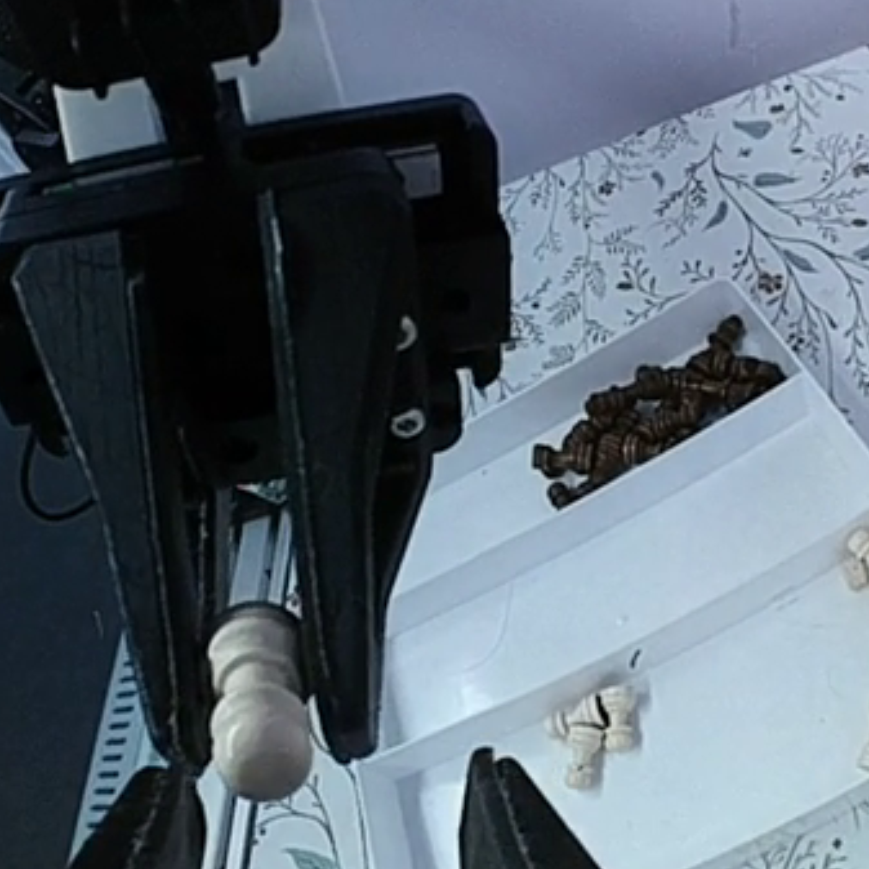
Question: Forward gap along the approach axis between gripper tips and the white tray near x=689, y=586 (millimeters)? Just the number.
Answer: 223

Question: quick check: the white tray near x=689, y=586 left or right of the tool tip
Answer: right

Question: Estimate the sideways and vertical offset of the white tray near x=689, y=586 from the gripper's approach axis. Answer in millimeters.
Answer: right 172; down 167

